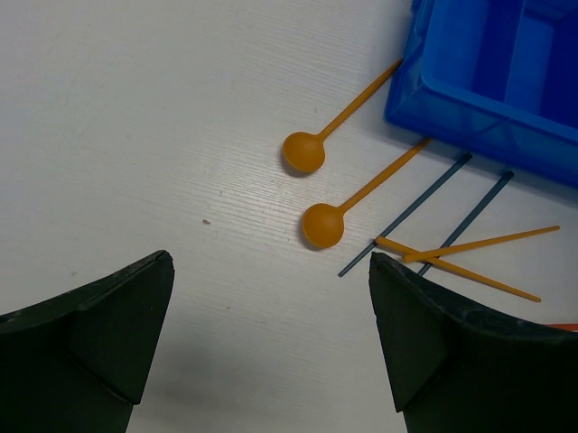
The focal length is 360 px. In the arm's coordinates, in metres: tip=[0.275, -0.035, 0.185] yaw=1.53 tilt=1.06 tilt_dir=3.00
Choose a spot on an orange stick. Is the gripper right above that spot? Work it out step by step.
Orange stick: pixel (384, 243)
Spot straight below the gripper: (243, 269)
Offset right in the image: about 0.131 m
Offset up in the image: about 0.025 m
Image right, in the arm's axes = (cos(yaw), sin(yaw)) = (cos(1.53), sin(1.53)) = (0.041, 0.999)
Image up, in the arm's axes = (-sin(yaw), cos(yaw)) = (-0.999, 0.041)
Move = offset right * image right + offset up * image up = 0.131 * (0.041, 0.999) + 0.025 * (-0.999, 0.041) = (-0.020, 0.132) m
Goal = tip + move = (0.275, -0.035) + (-0.020, 0.132) = (0.255, 0.097) m
Distance to move = sqrt((-0.020)^2 + 0.132^2) = 0.134 m
Lined up (within 0.02 m)? 0.134 >= 0.02, so no
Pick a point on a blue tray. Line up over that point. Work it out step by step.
Blue tray: pixel (484, 83)
Spot straight below the gripper: (243, 269)
Offset right in the image: about 0.238 m
Offset up in the image: about 0.188 m
Image right, in the arm's axes = (cos(yaw), sin(yaw)) = (cos(1.53), sin(1.53)) = (0.041, 0.999)
Image up, in the arm's axes = (-sin(yaw), cos(yaw)) = (-0.999, 0.041)
Move = offset right * image right + offset up * image up = 0.238 * (0.041, 0.999) + 0.188 * (-0.999, 0.041) = (-0.178, 0.245) m
Goal = tip + move = (0.275, -0.035) + (-0.178, 0.245) = (0.097, 0.210) m
Distance to move = sqrt((-0.178)^2 + 0.245^2) = 0.303 m
Lined up to begin with (within 0.02 m)? 0.303 >= 0.02, so no
